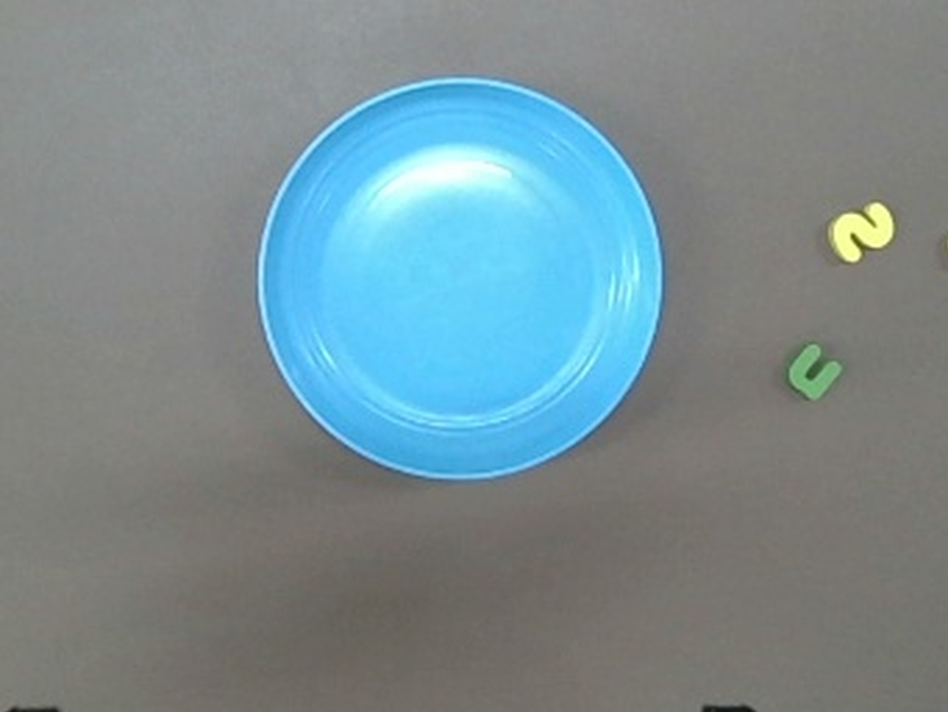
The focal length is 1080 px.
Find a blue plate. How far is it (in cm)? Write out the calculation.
Pixel: (460, 254)
Opposite edges: (259, 278), (660, 278)
Apparent size = 660 - 259 = 401 px
Real size: about 19.7 cm
Distance = focal length * real size / apparent size = 1080 * 19.7 / 401 = 53.1 cm
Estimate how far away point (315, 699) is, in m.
0.578
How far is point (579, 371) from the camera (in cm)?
55.1
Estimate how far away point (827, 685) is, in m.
0.591
